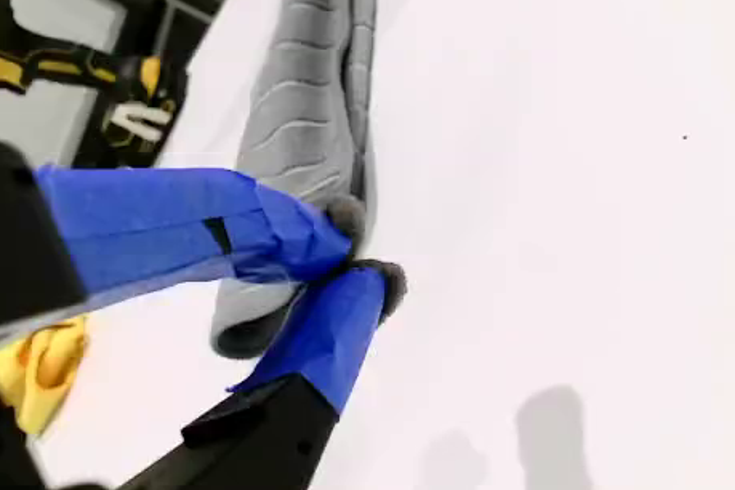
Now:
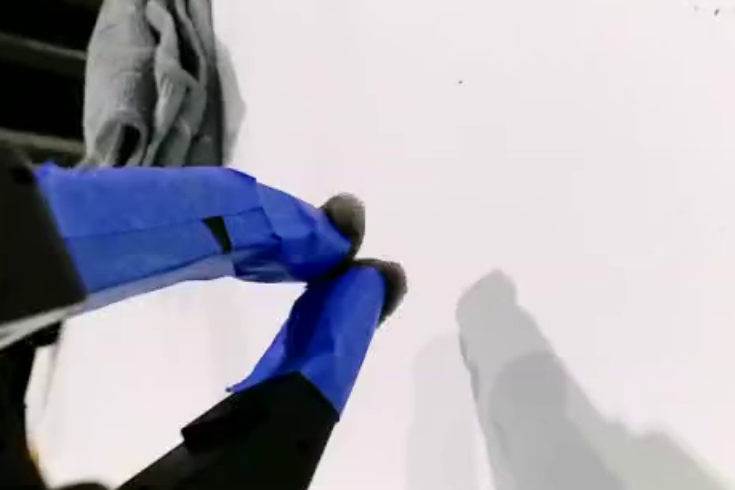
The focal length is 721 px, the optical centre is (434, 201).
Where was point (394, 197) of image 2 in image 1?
[580, 238]
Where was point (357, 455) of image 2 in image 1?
[461, 470]
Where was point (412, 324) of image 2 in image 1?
[562, 376]
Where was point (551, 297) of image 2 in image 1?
out of view
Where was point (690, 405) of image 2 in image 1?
out of view
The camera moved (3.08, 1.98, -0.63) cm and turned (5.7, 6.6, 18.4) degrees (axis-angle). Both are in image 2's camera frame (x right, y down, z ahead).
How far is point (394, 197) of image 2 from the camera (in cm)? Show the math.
Same point in image 1: (580, 238)
Lens distortion: small
Corrected for the turn = (580, 238) rotated by (-5.7, -6.6, -18.4) degrees = (513, 274)
Shift in x = 513 - 394 = 119 px
Pixels from centre = 513 - 434 = 79 px
Depth = (focal length · move right - pixels from centre · move ahead) / shift = (721 · 3.08 - 79 · (-0.63)) / 119 = (2220.68 - (-49.77)) / 119 = 2270.45 / 119 = 19.1 cm
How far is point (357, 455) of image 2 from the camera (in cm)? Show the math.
Same point in image 1: (461, 470)
Lens distortion: small
Corrected for the turn = (461, 470) rotated by (-5.7, -6.6, -18.4) degrees = (477, 542)
Shift in x = 477 - 357 = 120 px
Pixels from centre = 477 - 434 = 43 px
Depth = (focal length · move right - pixels from centre · move ahead) / shift = (721 · 3.08 - 43 · (-0.63)) / 120 = (2220.68 - (-27.09)) / 120 = 2247.77 / 120 = 18.7 cm
